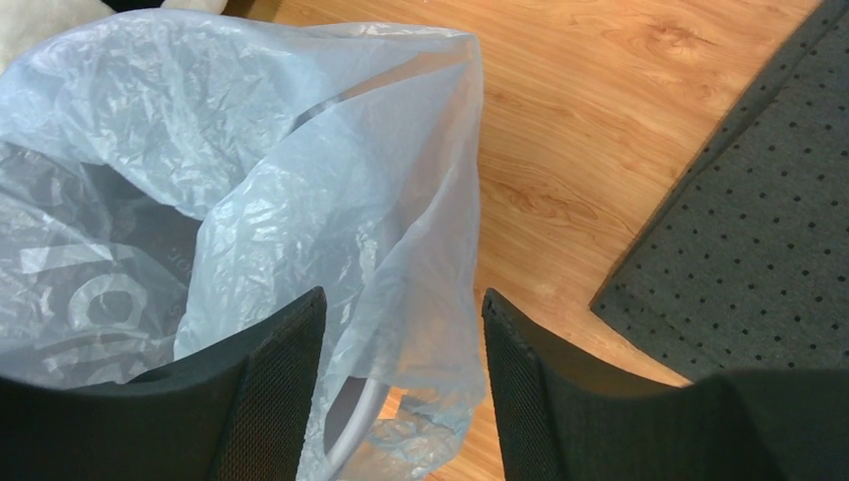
**Report the distance the trash bag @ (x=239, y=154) lies ahead of the fingertips along the gripper's heading.**
6.6cm

**Determine whether the dark grey dotted cloth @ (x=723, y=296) is within 71cm of the end-effector fingertips.**
Yes

**What's the lateral misalignment of the trash bag relative to the jaws?**
Left by 7.3cm

